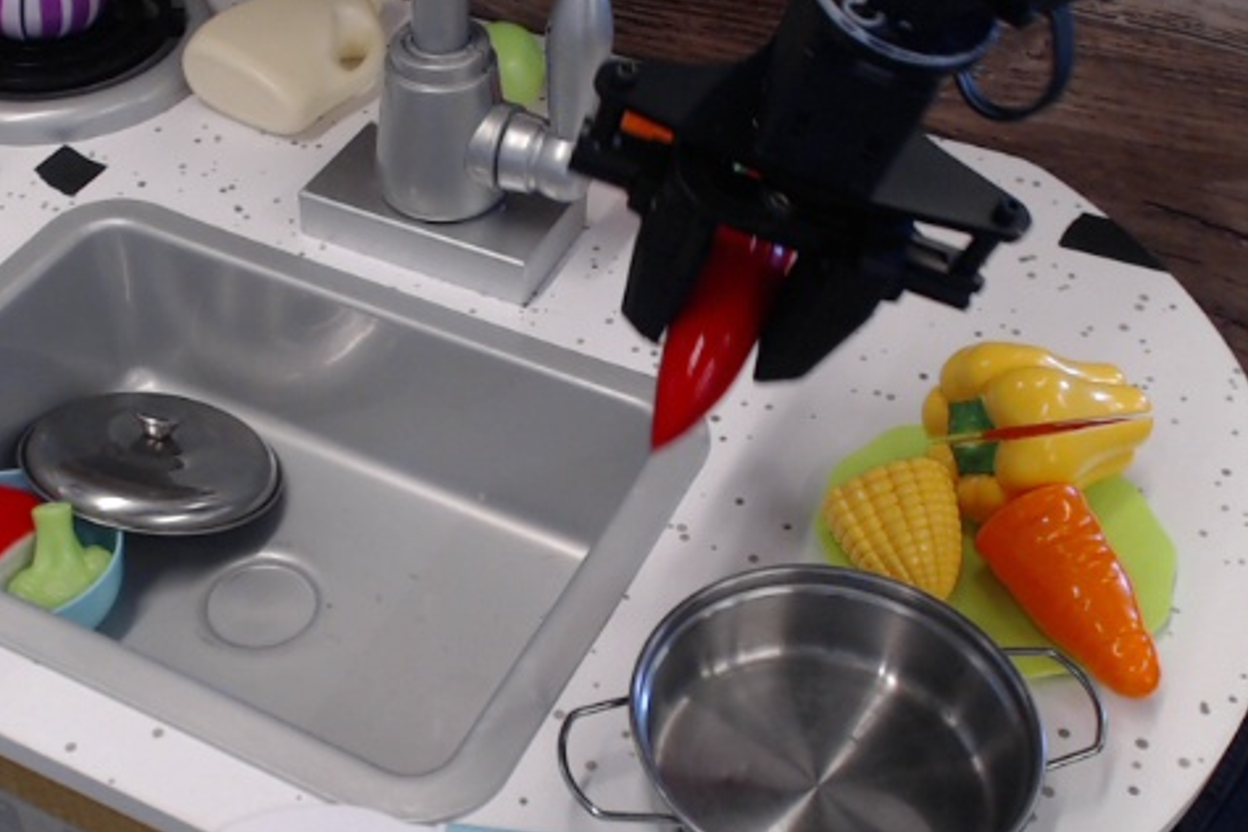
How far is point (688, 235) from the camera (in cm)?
36.9
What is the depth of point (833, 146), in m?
0.344
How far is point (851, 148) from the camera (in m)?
0.343
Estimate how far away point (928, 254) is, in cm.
37.5
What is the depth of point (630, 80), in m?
0.355
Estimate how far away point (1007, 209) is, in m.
0.363
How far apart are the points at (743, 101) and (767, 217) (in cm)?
2.8
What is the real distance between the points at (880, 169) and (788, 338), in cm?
6.0
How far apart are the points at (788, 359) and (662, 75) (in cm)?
8.0
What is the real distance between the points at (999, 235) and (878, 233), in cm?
2.7
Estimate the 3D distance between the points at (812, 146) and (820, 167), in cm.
0.6
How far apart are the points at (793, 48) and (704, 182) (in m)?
0.036
